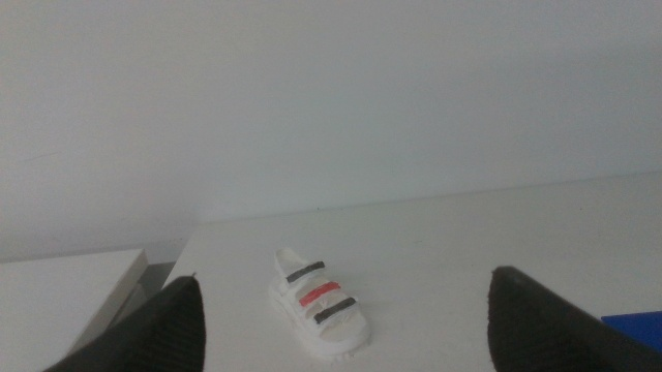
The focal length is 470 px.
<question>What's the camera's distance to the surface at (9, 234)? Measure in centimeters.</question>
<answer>67.2 cm</answer>
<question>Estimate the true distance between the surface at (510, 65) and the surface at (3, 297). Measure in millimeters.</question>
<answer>661 mm</answer>
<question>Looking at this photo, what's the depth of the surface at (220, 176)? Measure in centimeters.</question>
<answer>63.8 cm</answer>
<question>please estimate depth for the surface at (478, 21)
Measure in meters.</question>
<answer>0.561 m</answer>
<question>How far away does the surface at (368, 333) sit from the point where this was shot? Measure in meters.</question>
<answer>0.403 m</answer>
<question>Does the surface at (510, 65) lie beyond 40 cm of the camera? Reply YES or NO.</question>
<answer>YES</answer>
